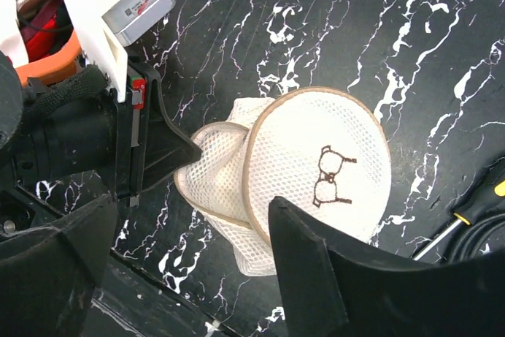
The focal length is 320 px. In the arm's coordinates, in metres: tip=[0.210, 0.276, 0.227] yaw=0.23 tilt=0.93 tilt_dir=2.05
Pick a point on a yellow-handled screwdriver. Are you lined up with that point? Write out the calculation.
Yellow-handled screwdriver: pixel (495, 188)
Going straight down, the gripper lands at: (242, 188)
Gap right in the picture ≈ 0.211 m
Gap up in the picture ≈ -0.002 m
Picture right, in the arm's axes = (cos(yaw), sin(yaw)) = (cos(0.23), sin(0.23)) = (0.974, 0.228)
Picture up, in the arm's axes = (-sin(yaw), cos(yaw)) = (-0.228, 0.974)
Move = gap right × picture right + gap up × picture up = 0.211 × (0.974, 0.228) + (-0.002) × (-0.228, 0.974) = (0.206, 0.046) m
Goal = tip + move = (0.210, 0.276) + (0.206, 0.046) = (0.416, 0.322) m
Distance to move = √(0.206² + 0.046²) = 0.211 m
Lined up (within 0.02 m)? 0.211 ≥ 0.02, so no
